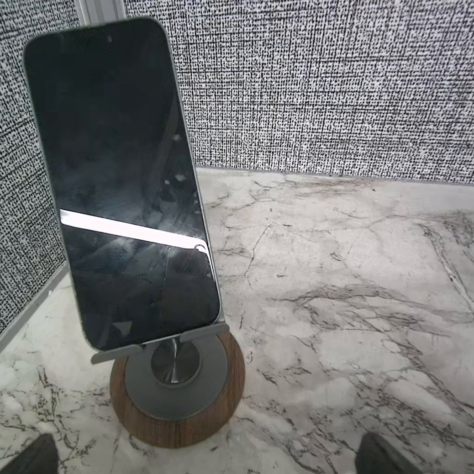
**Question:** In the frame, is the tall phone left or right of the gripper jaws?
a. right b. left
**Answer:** b. left

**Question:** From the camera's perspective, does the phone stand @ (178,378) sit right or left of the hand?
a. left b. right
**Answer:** a. left

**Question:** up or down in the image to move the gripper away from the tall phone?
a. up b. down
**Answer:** b. down

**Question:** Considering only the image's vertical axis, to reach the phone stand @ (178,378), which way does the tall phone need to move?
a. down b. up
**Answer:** a. down

